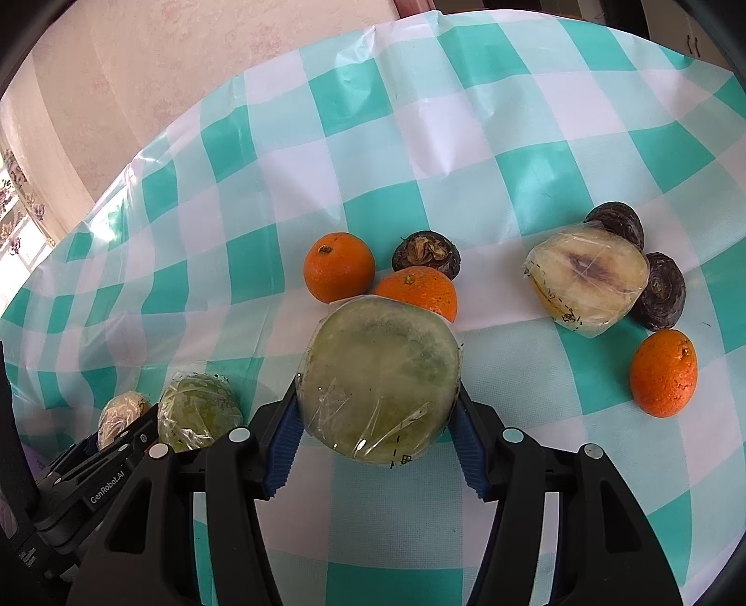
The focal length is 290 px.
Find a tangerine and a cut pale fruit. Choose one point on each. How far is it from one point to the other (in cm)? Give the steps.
Tangerine: at (340, 264), depth ≈ 16.1 cm
Cut pale fruit: at (589, 276), depth ≈ 10.6 cm
Difference across the image ≈ 12.0 cm
Depth difference = 16.1 - 10.6 = 5.5 cm
Total distance = sqrt(difference across the image^2 + depth difference^2) = sqrt(12.0^2 + 5.5^2) = 13.2 cm
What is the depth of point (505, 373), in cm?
12.2
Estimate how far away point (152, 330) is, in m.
0.224
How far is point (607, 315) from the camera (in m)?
0.094
